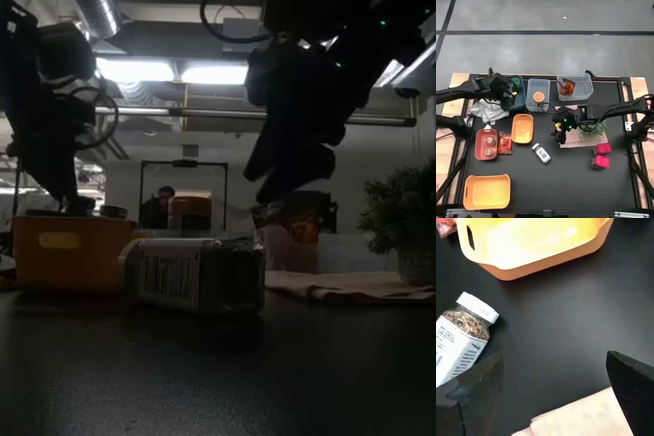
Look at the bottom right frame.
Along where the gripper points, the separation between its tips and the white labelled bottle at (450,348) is 0.07 m.
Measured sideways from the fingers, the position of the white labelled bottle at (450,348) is 0.09 m to the left.
